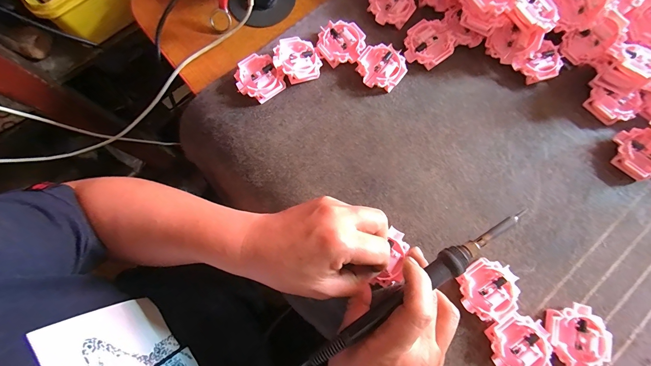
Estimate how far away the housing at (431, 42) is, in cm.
32.1
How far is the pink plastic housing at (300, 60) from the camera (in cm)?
31.3
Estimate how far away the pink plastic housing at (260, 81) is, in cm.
31.1
